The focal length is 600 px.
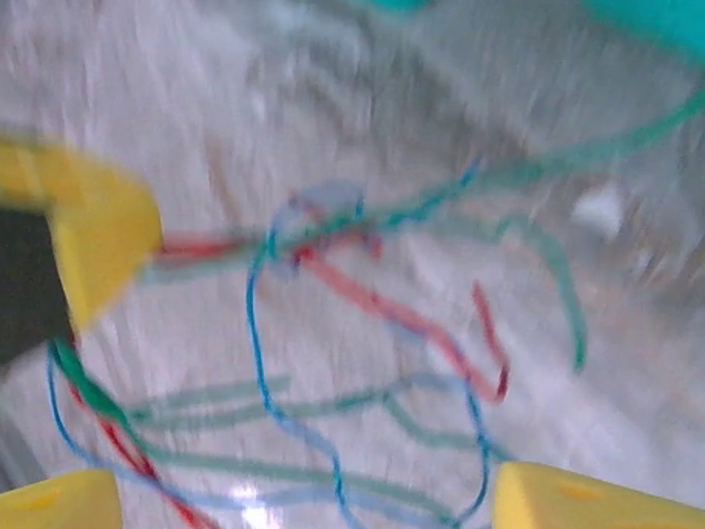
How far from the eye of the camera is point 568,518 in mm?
74

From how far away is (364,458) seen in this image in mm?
273

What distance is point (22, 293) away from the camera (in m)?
0.137

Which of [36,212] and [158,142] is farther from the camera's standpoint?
[158,142]

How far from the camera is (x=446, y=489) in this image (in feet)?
0.841

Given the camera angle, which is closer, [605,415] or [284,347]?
[605,415]

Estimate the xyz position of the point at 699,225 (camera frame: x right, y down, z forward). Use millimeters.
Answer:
(137, -15, 250)

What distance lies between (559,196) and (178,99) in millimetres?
249

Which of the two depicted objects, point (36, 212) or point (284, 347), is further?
point (284, 347)

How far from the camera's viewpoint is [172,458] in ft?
1.020

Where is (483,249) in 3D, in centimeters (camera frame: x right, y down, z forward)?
(5.9, -0.7, 28.1)

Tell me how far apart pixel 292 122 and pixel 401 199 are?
8.8cm

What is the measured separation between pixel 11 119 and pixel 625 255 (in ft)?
1.473

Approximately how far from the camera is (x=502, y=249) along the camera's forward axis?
0.278m

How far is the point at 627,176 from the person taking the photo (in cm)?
26.7

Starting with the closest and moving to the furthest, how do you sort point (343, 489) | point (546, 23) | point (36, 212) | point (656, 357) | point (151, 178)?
point (36, 212) < point (656, 357) < point (343, 489) < point (546, 23) < point (151, 178)

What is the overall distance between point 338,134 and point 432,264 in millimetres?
95

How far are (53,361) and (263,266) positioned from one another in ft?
0.506

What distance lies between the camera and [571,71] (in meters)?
0.290

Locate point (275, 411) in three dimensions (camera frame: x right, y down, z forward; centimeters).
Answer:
(-3.8, 7.3, 29.7)

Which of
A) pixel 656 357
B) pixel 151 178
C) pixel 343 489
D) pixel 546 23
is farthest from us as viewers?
pixel 151 178

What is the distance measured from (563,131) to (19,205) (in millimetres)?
234

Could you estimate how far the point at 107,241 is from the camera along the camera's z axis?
0.492 ft
